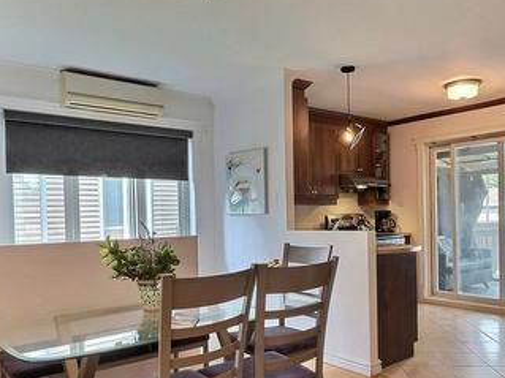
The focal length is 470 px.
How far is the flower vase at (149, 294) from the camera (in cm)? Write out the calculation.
Endpoints: (149, 280), (149, 311)
Actual size ≈ 16.1 cm
Apparent size = 311 - 280 = 31 px
Depth = focal length × actual size / apparent size = 470 × 16.1 / 31 = 244.1 cm
